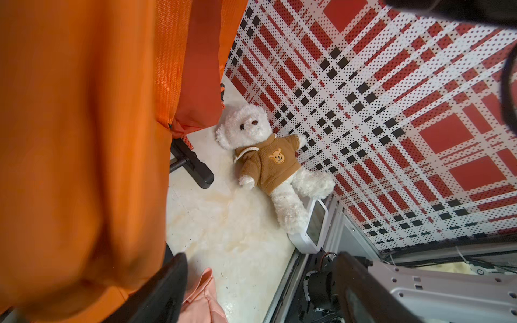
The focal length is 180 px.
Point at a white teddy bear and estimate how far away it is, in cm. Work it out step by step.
Position in the image: (273, 171)
Endpoints: (228, 115), (306, 196)
Size in pixels = √((306 − 228)² + (196 − 115)²) = 112 px
True size ≈ 27.1 cm
Distance from the camera = focal length × true size / size in pixels = 180 × 27.1 / 112 = 43.6 cm
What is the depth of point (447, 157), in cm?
43.5
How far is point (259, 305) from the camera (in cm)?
33.6
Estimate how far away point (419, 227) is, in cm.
53.8
